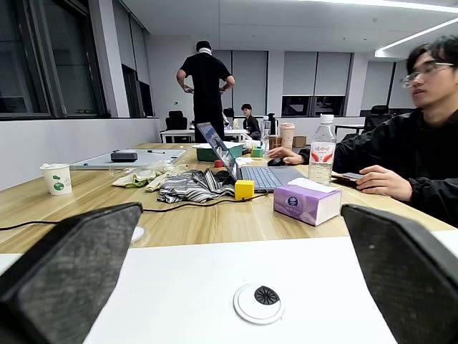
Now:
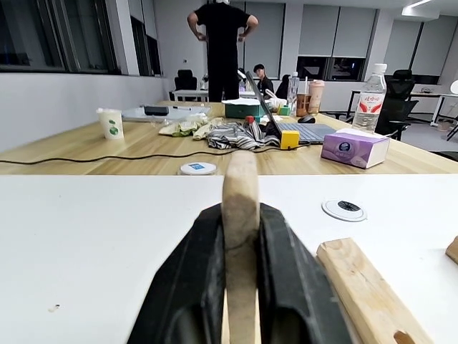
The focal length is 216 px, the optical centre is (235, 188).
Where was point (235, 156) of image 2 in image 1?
moved
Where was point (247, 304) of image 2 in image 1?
out of view
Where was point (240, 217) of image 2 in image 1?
out of view
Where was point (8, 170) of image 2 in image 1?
out of view
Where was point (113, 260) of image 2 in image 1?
out of view
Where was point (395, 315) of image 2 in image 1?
out of view
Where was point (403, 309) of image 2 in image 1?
out of view
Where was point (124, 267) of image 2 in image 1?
out of view
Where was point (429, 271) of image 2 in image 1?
out of view
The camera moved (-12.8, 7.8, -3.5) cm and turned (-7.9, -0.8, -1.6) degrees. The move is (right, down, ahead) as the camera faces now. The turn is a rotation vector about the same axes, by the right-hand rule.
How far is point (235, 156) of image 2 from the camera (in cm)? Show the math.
In image 1: it moved, so can't triangulate
Depth ≈ 8.6 cm
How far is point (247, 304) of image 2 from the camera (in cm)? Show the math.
In image 1: out of view, so can't triangulate
Depth ≈ 8.4 cm
